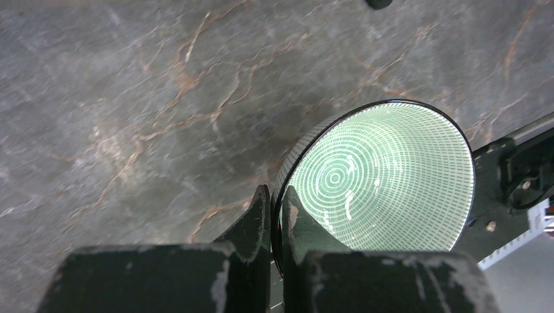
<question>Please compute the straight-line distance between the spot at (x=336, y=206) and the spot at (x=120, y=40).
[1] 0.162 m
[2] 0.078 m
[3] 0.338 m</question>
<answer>1</answer>
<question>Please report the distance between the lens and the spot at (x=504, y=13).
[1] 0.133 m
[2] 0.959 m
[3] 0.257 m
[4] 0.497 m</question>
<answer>3</answer>
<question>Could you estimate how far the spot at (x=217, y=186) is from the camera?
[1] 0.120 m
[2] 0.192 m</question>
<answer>2</answer>
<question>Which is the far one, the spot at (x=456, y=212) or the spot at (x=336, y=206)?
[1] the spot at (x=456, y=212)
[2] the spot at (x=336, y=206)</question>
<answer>2</answer>
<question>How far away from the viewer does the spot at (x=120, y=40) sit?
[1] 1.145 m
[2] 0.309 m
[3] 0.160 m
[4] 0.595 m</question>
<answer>3</answer>
